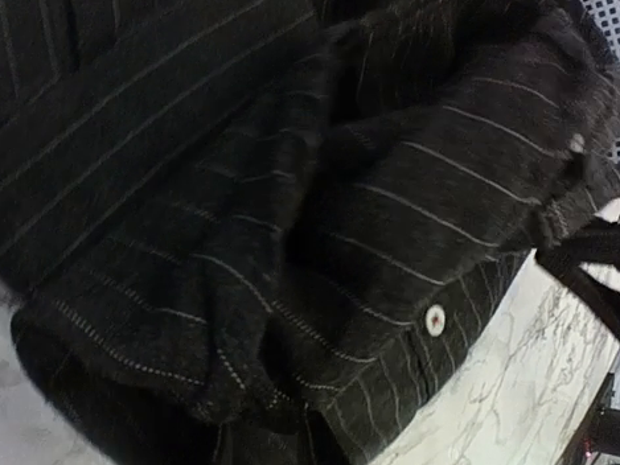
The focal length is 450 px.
toward the white button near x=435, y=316, the camera-relative depth direction for the cloth near x=230, y=210: farther
For the cloth near x=230, y=210 versus the white button in the camera frame, the vertical direction is up.
Carrying the white button to the cloth near x=230, y=210 means a horizontal move to the left in the frame.
